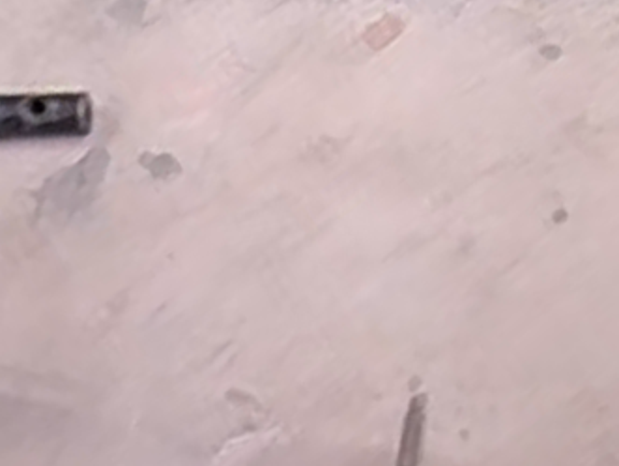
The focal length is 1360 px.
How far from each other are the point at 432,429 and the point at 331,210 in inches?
5.34

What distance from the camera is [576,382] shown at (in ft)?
2.257

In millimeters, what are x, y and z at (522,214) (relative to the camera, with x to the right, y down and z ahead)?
(116, -10, 736)

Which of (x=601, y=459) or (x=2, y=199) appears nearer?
(x=601, y=459)

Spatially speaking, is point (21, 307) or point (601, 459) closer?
point (601, 459)

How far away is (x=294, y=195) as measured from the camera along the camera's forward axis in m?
0.748

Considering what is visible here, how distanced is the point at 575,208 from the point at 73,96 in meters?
0.286

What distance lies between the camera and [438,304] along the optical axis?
2.347 feet

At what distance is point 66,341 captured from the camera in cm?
71.8

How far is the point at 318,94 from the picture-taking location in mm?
775

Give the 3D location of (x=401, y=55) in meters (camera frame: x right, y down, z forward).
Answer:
(0.053, -0.103, 0.785)

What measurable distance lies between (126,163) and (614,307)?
0.279m

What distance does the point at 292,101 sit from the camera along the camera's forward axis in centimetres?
77.4

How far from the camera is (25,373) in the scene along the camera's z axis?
711mm

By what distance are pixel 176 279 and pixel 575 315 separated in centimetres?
21.2

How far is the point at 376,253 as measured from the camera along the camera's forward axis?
2.396 ft

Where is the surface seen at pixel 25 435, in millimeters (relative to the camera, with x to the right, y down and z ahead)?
(-142, 101, 696)

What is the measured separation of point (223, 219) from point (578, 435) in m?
0.223

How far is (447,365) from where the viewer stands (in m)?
0.697

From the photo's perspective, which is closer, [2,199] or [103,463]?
[103,463]

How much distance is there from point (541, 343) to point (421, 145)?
134mm
